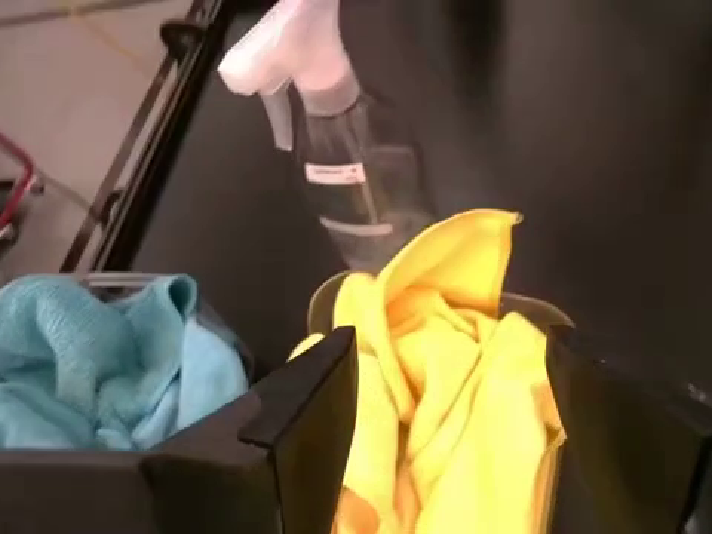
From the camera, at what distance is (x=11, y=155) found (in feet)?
6.929

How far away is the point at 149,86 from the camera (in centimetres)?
223.5

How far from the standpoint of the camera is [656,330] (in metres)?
0.340

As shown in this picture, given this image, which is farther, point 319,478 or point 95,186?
point 95,186

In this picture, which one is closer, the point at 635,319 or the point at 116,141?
the point at 635,319

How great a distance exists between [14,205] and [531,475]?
2277 millimetres

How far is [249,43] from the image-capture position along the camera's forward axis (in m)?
0.234

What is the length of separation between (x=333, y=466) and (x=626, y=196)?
1.356 feet

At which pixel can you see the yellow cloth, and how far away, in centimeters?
[447,370], 27.1 centimeters

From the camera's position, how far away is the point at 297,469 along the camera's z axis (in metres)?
0.069

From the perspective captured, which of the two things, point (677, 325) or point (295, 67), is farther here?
point (677, 325)

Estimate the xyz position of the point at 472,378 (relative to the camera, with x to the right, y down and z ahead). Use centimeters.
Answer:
(6.7, 6.4, 26.7)

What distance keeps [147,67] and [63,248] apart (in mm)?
984

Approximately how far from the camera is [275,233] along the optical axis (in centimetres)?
50.5

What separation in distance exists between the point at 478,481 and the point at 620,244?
0.250 meters

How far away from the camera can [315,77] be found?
10.03 inches

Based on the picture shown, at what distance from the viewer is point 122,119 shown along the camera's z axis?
7.079ft

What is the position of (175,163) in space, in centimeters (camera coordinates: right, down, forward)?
(-21.5, -12.4, 60.6)
